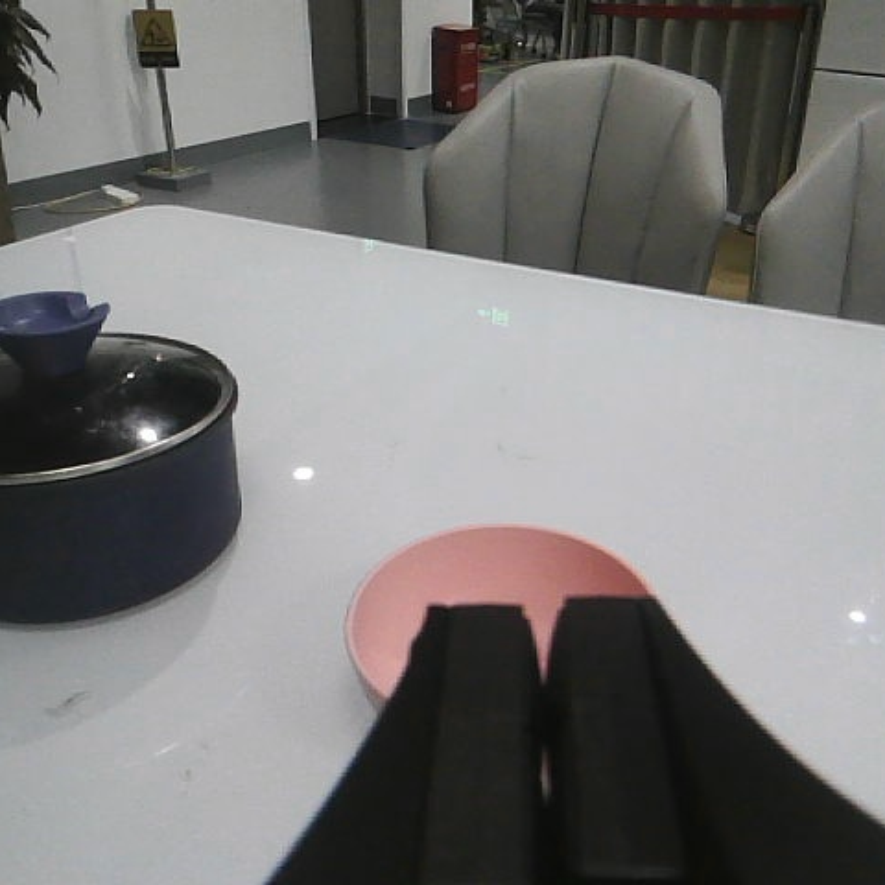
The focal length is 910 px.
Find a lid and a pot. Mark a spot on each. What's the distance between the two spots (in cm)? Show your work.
Lid: pixel (13, 424), depth ≈ 43.6 cm
Pot: pixel (91, 493), depth ≈ 41.8 cm
Difference in the image plane ≈ 5.5 cm
Depth difference = 43.6 - 41.8 = 1.8 cm
Total distance = sqrt(difference in the image plane^2 + depth difference^2) = sqrt(5.5^2 + 1.8^2) = 5.8 cm
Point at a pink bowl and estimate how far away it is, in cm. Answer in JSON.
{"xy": [524, 566], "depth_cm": 44.2}
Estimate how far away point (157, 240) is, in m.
1.017
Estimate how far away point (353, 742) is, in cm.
39.4
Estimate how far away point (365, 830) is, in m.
0.070
